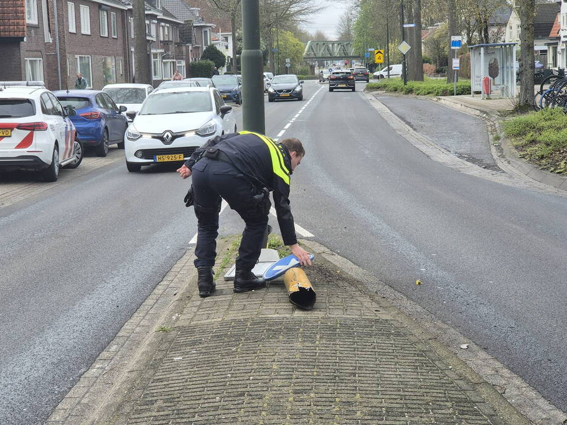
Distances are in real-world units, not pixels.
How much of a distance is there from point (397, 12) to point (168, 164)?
44246mm

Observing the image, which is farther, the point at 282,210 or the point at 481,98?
the point at 481,98

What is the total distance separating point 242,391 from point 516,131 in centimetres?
1615

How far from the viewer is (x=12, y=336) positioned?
5.82 meters

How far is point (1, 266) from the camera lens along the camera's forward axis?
813cm

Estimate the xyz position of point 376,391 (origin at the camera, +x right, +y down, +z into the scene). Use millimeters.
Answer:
(487, 938, 4182)

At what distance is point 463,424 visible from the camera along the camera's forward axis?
3825 mm

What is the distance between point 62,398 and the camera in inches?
182

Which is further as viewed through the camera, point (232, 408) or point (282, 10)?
point (282, 10)

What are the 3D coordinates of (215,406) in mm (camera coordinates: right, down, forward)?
(-340, 972, 3989)

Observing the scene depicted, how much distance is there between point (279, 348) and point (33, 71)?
116 feet

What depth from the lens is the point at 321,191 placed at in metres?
13.2

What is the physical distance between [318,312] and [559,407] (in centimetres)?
180

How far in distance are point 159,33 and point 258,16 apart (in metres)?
62.2

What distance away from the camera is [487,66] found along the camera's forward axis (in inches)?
1340

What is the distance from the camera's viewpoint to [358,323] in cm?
539

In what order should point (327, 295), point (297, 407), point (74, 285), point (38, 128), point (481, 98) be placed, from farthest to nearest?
point (481, 98) → point (38, 128) → point (74, 285) → point (327, 295) → point (297, 407)

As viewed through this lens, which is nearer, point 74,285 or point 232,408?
point 232,408

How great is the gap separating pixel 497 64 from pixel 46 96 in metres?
23.4

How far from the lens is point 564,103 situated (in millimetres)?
22788

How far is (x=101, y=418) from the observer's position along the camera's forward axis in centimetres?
407

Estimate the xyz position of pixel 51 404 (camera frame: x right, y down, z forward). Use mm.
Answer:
(-1321, 1095, 4539)

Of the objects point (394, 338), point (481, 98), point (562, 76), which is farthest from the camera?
point (481, 98)
